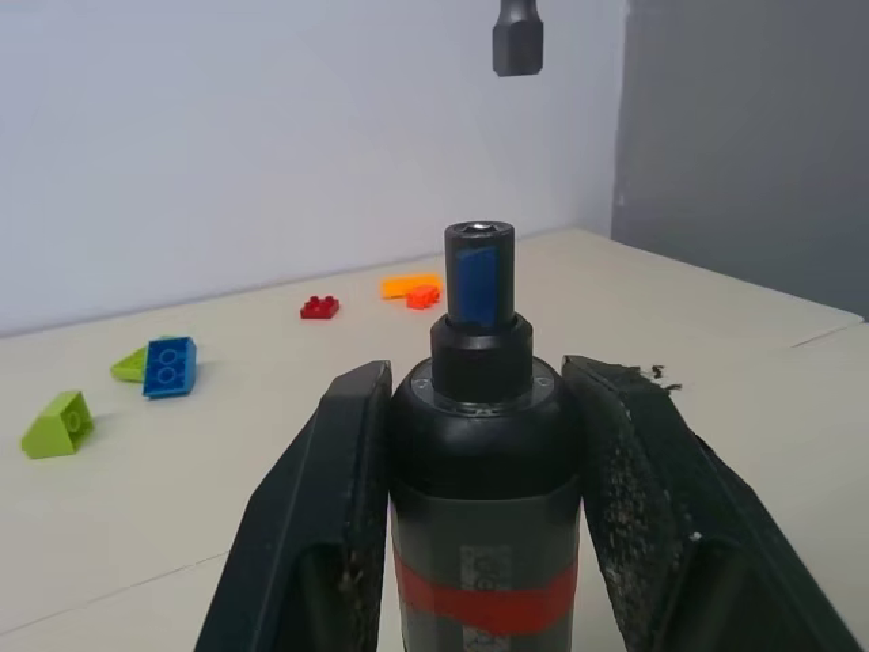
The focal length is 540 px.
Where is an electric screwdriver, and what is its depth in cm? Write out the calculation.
Position in the image: (481, 448)
Endpoints: (393, 436), (579, 436)
Size in the image = 579 - 393 = 186 px
Actual size ≈ 2.9 cm
Depth = focal length · actual size / size in the image = 540 · 2.9 / 186 = 8.4 cm
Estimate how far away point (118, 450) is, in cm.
34.2
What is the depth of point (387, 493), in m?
0.086
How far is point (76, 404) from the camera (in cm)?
35.4
